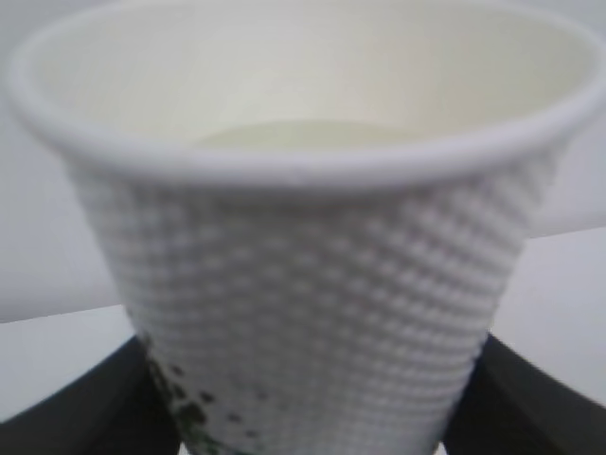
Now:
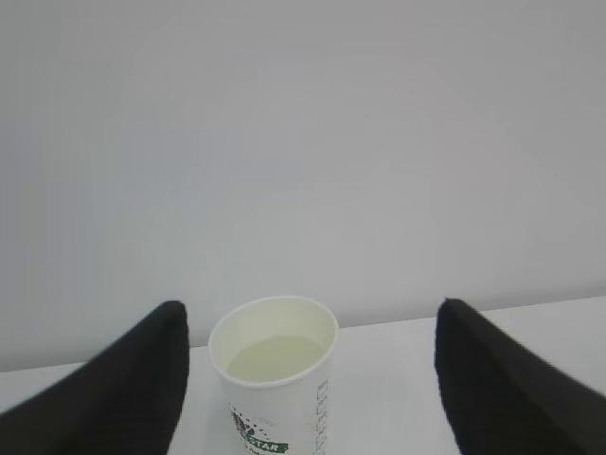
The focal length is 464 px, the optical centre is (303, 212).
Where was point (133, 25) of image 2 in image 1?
out of view
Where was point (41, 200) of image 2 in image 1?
out of view
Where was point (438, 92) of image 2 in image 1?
out of view
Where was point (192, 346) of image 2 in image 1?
[1, 323]
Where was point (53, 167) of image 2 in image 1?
out of view
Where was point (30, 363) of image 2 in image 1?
out of view
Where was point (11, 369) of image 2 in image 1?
out of view
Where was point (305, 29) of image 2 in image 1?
out of view
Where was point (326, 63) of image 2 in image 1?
out of view
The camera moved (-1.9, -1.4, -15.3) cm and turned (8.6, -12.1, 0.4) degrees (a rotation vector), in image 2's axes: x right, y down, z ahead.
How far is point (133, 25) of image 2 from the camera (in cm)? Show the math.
In image 1: out of view, so can't triangulate
Depth ~ 35.4 cm
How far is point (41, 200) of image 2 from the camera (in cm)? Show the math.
In image 1: out of view, so can't triangulate
Depth ~ 41.2 cm
